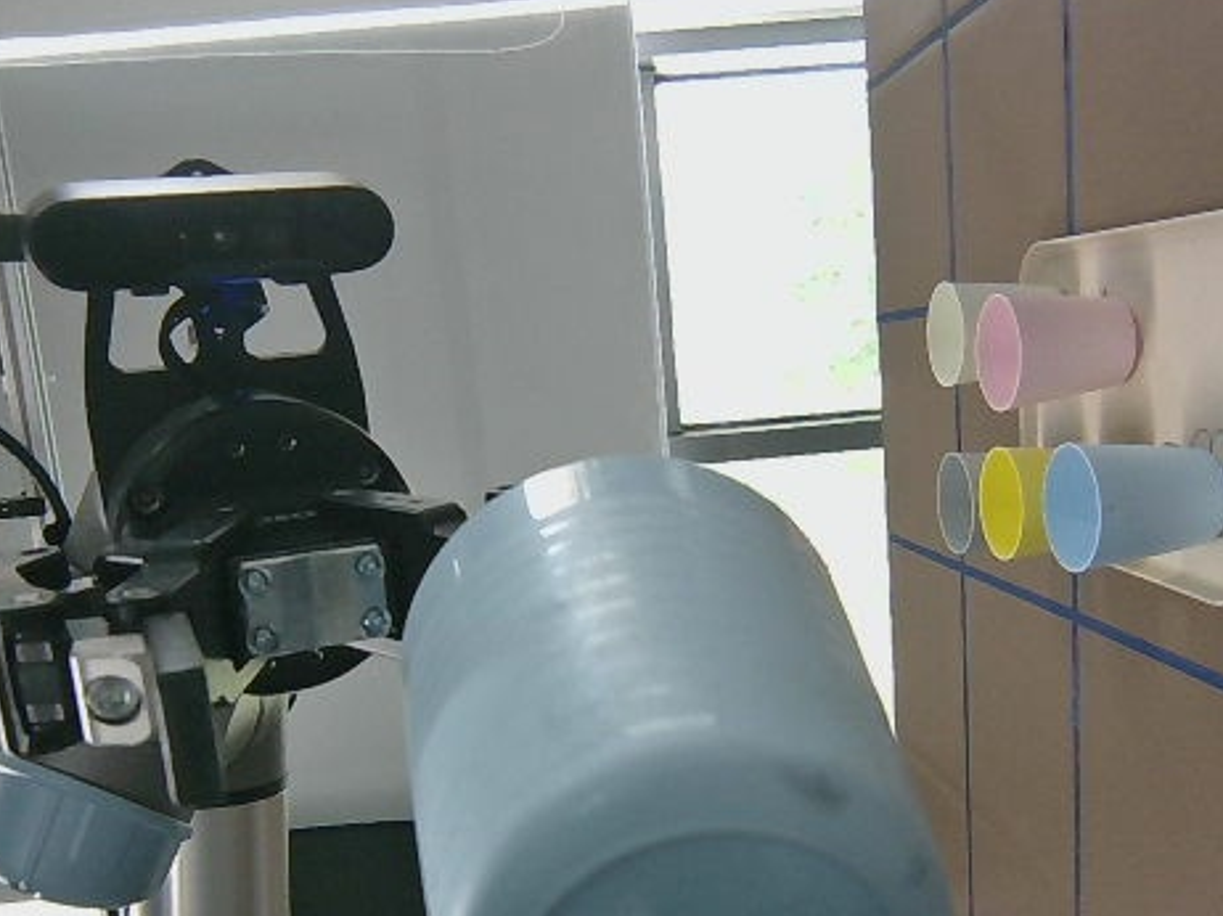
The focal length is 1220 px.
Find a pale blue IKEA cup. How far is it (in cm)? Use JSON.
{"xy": [1126, 504], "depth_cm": 68.7}
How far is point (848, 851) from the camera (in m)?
0.12
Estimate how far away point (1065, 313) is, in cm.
78.1
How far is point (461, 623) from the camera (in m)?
0.16
